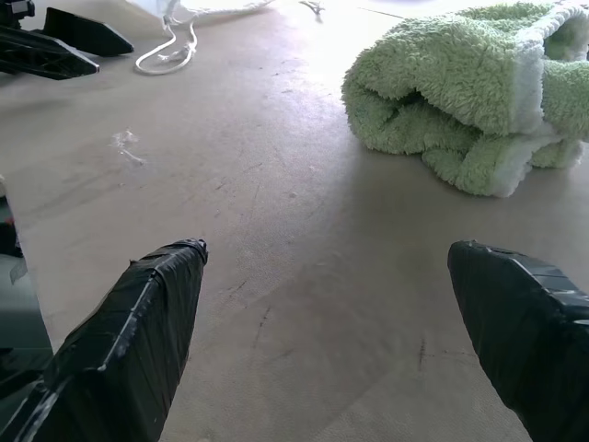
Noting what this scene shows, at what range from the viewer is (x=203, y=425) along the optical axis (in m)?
0.099

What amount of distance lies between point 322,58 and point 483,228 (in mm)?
192

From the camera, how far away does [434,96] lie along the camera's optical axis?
150mm

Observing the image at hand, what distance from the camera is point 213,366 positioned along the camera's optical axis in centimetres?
11.1

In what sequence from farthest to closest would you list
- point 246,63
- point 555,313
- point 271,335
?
point 246,63, point 271,335, point 555,313

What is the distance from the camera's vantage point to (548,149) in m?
0.156

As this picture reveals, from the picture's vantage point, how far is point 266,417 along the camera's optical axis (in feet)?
0.328

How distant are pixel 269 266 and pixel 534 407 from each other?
90mm

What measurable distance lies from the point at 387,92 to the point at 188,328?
0.134 metres

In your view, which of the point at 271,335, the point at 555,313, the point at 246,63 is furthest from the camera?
the point at 246,63

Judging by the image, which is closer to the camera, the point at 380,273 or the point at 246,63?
the point at 380,273

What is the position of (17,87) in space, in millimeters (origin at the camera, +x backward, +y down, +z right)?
(-259, -98, -197)

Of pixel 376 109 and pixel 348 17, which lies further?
pixel 348 17

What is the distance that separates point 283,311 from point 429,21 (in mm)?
135

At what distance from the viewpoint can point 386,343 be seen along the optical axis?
0.364 ft

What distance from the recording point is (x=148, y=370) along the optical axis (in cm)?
6.4

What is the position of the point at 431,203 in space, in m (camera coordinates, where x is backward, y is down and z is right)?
(-0.152, -0.008, 0.059)

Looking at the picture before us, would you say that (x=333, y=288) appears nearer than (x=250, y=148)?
Yes

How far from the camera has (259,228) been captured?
0.497 ft

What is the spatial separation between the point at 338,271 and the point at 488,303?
0.186 ft

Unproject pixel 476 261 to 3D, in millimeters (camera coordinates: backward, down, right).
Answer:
(-89, 9, 45)

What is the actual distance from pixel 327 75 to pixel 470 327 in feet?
0.684

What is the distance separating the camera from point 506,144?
0.470 feet
